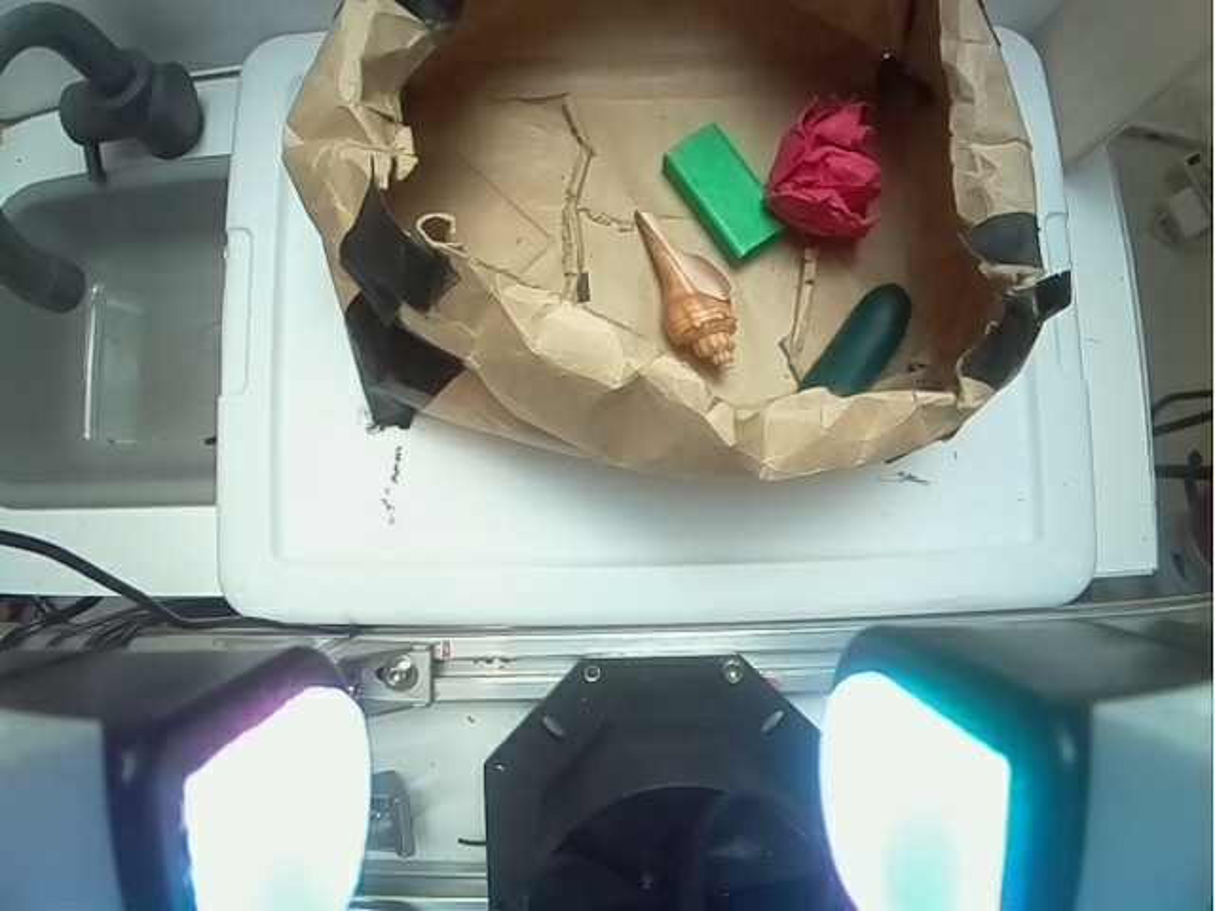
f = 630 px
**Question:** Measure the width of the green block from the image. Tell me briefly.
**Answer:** Edge to edge, the green block spans 3.3 cm.

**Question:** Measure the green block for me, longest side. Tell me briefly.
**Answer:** Measured end to end, the green block is approximately 6.2 cm.

